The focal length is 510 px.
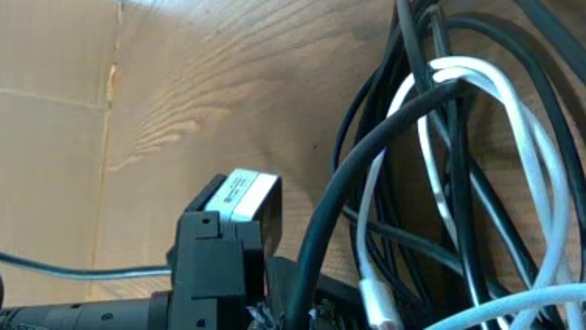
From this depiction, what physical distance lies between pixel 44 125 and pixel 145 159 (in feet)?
1.122

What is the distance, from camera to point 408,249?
219mm

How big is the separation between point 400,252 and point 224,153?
0.226m

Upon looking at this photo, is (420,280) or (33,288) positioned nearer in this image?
(420,280)

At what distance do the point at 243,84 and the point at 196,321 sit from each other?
0.299 meters

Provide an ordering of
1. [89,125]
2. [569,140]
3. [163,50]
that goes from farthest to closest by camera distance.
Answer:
[89,125] → [163,50] → [569,140]

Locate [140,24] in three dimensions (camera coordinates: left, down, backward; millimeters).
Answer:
(240, -221, -792)

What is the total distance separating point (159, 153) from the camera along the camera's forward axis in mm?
595

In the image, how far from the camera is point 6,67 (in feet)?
2.811

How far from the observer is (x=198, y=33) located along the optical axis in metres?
0.526

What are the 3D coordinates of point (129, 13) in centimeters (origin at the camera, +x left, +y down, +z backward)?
(28.8, -26.7, -88.5)

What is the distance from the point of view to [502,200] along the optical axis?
0.184m

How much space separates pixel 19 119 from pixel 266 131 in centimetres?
68.1

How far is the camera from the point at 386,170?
0.237m

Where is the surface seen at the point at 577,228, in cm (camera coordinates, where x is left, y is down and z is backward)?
(-8.8, 2.0, -15.8)

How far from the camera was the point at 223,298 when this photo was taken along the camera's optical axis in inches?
5.19

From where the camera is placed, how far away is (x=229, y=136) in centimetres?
41.3

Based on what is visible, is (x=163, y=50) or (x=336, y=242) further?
(x=163, y=50)

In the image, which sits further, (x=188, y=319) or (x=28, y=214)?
(x=28, y=214)

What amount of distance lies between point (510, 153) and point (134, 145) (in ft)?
2.018

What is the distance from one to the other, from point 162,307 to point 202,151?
1.058 ft

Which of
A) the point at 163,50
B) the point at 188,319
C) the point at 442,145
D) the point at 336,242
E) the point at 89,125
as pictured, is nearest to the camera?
the point at 188,319

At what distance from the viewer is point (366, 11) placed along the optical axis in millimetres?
272
